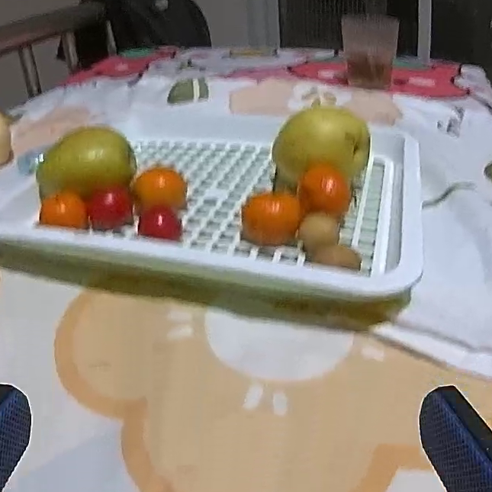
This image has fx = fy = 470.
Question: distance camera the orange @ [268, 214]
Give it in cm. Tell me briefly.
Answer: The z-distance from the camera to the orange @ [268, 214] is 29.4cm.

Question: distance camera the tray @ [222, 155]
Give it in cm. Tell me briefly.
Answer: The z-distance from the camera to the tray @ [222, 155] is 44.3cm.

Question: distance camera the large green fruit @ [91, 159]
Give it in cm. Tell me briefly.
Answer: The z-distance from the camera to the large green fruit @ [91, 159] is 33.5cm.

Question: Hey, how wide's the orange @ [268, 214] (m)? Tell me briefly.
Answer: The width across the orange @ [268, 214] works out to 0.038m.

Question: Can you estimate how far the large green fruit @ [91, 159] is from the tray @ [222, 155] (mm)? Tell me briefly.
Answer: The estimated distance from the large green fruit @ [91, 159] to the tray @ [222, 155] is 148mm.

